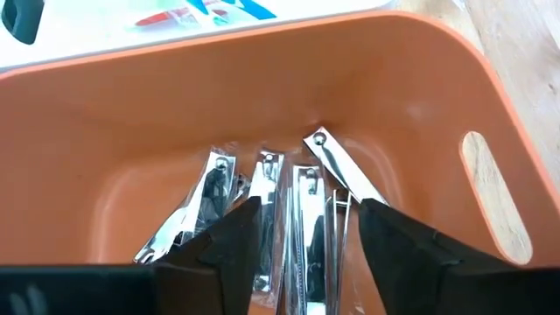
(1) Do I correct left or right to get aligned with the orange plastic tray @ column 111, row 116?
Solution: left
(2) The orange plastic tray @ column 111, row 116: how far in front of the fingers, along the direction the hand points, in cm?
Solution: 4.0
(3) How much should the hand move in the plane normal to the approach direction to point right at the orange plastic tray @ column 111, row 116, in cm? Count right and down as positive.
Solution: [-9.4, -2.7]
